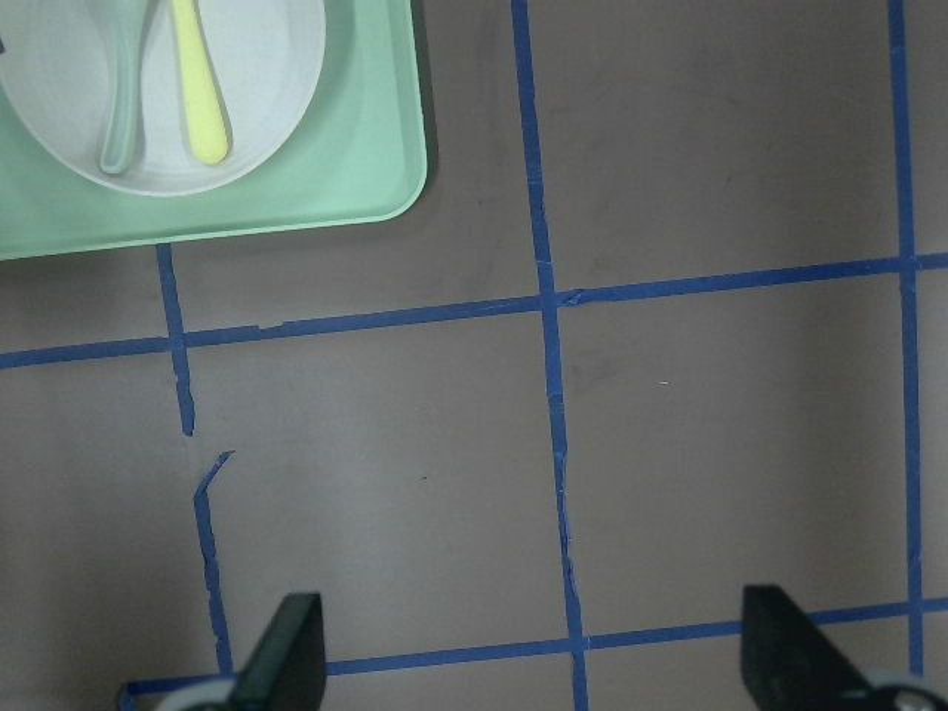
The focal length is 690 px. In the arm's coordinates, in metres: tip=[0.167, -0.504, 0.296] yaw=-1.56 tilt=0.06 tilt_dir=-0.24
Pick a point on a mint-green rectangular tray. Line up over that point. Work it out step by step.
Mint-green rectangular tray: at (350, 166)
Spot straight below the gripper: (493, 422)
Error right in the image ≈ -0.087 m
Error up in the image ≈ 0.167 m
Image right, in the arm's axes = (cos(yaw), sin(yaw)) = (cos(-1.56), sin(-1.56)) = (0.011, -1.000)
Image up, in the arm's axes = (-sin(yaw), cos(yaw)) = (1.000, 0.011)
Move = error right × image right + error up × image up = -0.087 × (0.011, -1.000) + 0.167 × (1.000, 0.011) = (0.166, 0.089) m
Target = tip + move = (0.167, -0.504) + (0.166, 0.089) = (0.333, -0.415) m
Length of the move = √(0.166² + 0.089²) = 0.188 m
Lined up before moving (within 0.02 m)? 0.188 ≥ 0.02, so no
